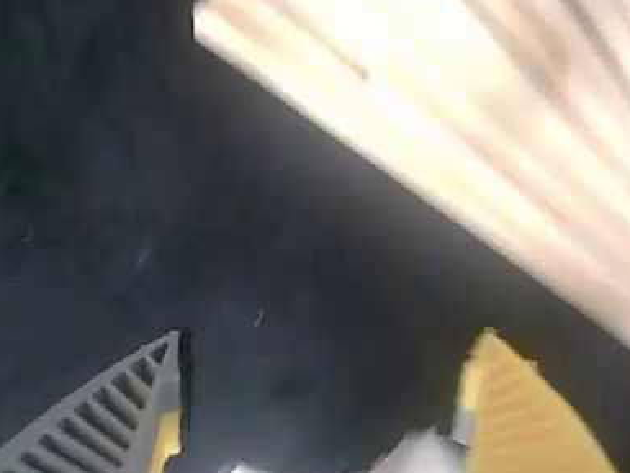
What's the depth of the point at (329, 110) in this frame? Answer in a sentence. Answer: I'd say 0.150 m.
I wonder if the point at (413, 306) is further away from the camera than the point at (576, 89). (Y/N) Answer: Y
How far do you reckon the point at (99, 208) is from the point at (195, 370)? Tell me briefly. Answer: Best guess: 0.067 m.
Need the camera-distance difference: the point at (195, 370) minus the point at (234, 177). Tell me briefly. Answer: Roughly 0.048 m farther from the camera.
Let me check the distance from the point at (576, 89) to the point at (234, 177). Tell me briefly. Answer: Approximately 0.073 m.
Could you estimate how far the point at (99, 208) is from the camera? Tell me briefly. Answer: Somewhere near 0.163 m.
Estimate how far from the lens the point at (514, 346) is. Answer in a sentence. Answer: The depth is 0.222 m.
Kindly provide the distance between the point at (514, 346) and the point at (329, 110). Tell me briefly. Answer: approx 0.107 m
